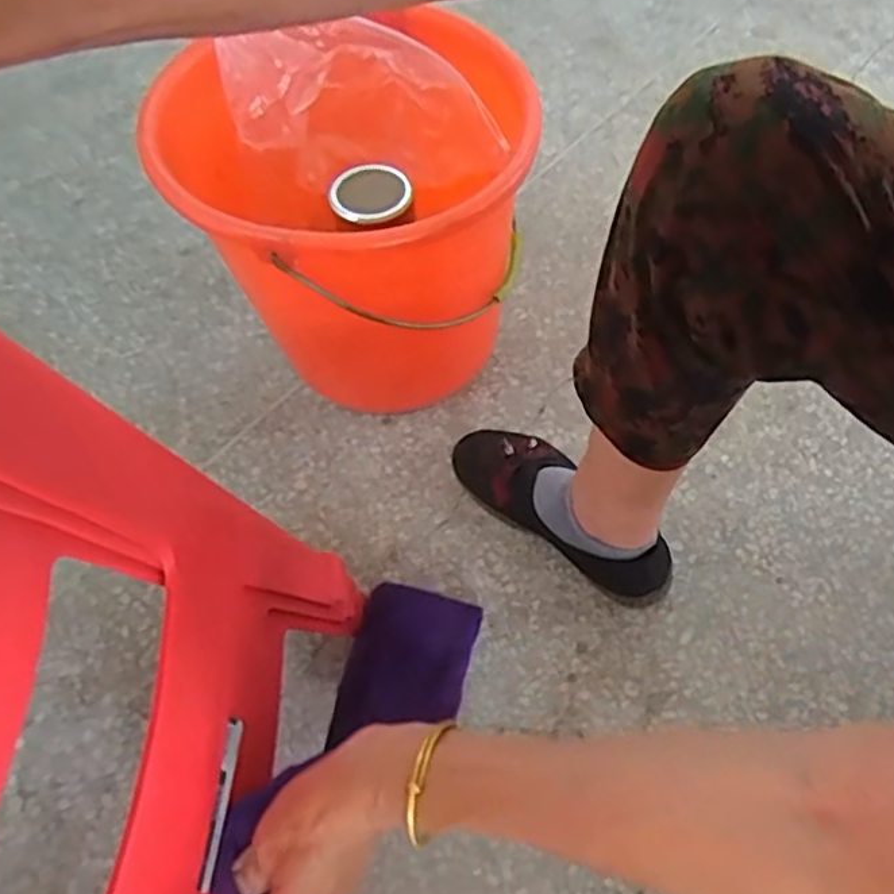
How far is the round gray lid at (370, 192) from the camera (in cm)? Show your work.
Endpoints: (326, 196), (413, 196)
Physical size ≈ 7.2 cm
Size in the image = 413 − 326 = 87 px
Focal length ≈ 770 px
Depth = focal length × physical size ÷ size in the image = 770 × 7.2 ÷ 87 = 63.7 cm
